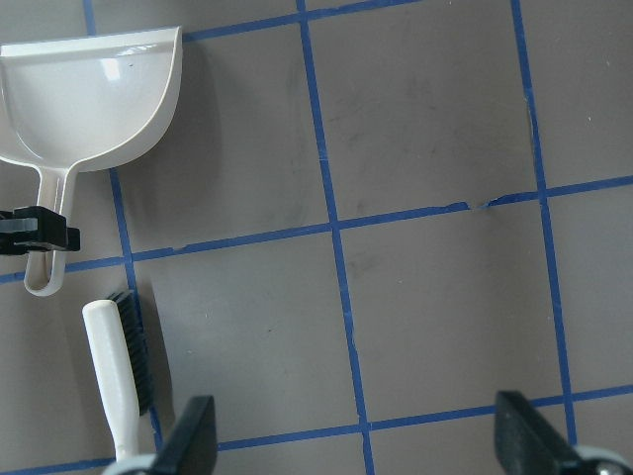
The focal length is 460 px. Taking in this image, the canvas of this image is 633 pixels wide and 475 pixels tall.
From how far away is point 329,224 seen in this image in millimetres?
525

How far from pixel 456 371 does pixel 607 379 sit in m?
0.17

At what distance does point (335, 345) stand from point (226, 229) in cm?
18.6

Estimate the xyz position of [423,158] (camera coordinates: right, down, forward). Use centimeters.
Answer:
(11.5, -8.5, 51.8)

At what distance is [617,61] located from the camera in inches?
19.90

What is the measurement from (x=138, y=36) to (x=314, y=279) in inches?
13.34

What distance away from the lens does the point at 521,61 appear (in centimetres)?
50.9

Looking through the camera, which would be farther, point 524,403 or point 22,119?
point 22,119

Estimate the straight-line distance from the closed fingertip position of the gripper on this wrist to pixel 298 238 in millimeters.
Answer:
374

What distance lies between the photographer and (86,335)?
54.1 centimetres

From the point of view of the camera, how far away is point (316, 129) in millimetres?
519

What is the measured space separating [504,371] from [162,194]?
446 millimetres

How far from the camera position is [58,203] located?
44.1 cm

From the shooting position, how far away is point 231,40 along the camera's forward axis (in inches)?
20.31

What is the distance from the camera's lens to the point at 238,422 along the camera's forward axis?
54.1 cm

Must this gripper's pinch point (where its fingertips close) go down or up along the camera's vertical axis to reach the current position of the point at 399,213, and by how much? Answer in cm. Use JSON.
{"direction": "up", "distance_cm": 8.4}

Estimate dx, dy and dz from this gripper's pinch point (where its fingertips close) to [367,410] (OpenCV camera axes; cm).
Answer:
(4.2, 14.6, 37.6)

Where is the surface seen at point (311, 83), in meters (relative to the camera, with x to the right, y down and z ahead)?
(-0.013, -0.170, 0.517)

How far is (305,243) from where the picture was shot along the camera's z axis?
0.53 metres

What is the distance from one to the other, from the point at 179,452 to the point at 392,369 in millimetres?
449

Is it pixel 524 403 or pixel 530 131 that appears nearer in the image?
pixel 524 403

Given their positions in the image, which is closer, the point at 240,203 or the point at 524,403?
the point at 524,403

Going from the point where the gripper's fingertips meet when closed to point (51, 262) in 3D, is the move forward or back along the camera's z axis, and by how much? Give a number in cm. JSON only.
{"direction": "forward", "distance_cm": 26.3}

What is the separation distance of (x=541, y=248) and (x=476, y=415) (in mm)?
207

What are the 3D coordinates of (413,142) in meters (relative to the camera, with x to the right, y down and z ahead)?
(0.104, -0.104, 0.517)
